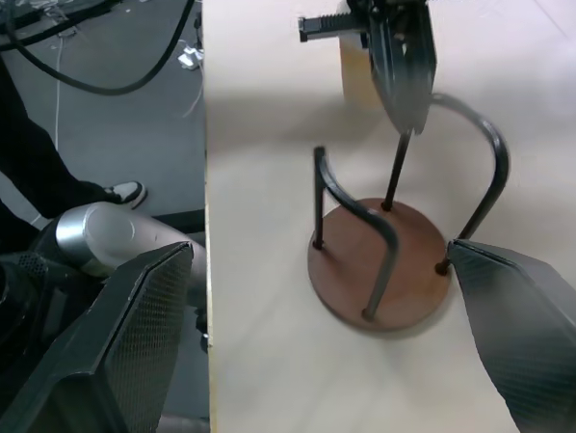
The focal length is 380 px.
Q: please estimate depth for the point at x=313, y=234
A: 29.2 cm.
Q: Give the depth of the point at x=244, y=196 relative to the camera.
A: 32.6 cm.
Q: Farther one, the point at x=127, y=246 or the point at x=412, y=202?
A: The point at x=127, y=246.
